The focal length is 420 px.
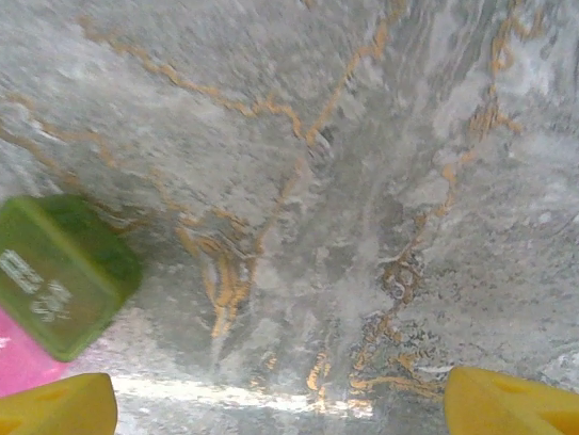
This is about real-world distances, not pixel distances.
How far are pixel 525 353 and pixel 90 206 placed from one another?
0.132 meters

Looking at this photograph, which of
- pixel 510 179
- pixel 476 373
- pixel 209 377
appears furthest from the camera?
pixel 209 377

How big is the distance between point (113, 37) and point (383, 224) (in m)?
0.091

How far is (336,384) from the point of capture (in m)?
0.123

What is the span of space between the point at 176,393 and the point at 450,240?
9.7 cm

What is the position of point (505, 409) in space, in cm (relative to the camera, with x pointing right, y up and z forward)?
(3.7, -3.3, 7.1)

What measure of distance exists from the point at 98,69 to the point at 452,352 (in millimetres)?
128

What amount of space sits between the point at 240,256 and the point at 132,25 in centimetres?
7.1

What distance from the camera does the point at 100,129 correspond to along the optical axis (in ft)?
0.397

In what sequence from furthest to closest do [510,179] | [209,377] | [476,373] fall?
1. [209,377]
2. [510,179]
3. [476,373]

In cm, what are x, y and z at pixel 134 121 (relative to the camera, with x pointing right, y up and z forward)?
(-4.5, 2.8, 11.9)

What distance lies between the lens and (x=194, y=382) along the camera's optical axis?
13.0 cm

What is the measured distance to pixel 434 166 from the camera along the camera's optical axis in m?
0.109

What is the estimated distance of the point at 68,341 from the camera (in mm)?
106

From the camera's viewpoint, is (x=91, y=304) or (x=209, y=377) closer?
(x=91, y=304)

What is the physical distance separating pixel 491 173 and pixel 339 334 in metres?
0.059

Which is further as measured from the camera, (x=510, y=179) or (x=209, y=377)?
(x=209, y=377)

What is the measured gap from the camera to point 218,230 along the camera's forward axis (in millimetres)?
120

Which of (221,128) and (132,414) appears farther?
(132,414)

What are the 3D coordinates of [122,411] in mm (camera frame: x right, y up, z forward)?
(-57, -66, 136)

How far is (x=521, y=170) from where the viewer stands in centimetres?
10.6

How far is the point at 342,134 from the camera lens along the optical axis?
11.1cm

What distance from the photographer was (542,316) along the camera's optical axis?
111 millimetres
